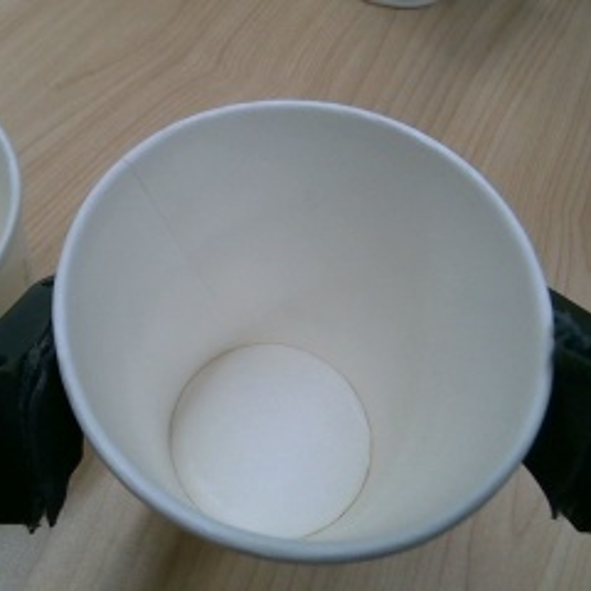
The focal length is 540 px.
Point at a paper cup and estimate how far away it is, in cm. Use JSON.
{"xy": [304, 311], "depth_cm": 13.5}
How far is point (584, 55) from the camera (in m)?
0.267
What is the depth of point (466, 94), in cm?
24.6
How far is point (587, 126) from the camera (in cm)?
24.3
